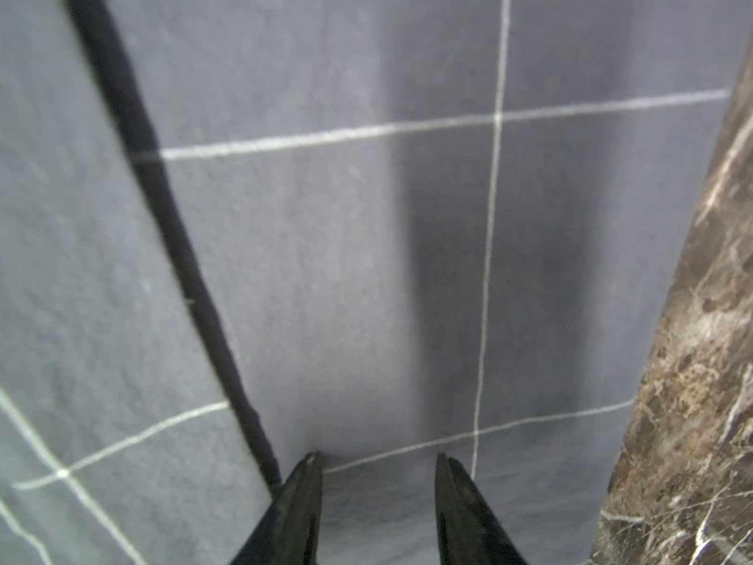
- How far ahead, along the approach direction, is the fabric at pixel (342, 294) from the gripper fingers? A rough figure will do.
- Approximately 1 cm.
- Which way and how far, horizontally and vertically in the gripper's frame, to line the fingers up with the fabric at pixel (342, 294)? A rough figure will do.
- Left by 1 cm, up by 5 cm.
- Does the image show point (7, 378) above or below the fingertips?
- Above.
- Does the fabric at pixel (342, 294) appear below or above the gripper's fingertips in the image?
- Above.
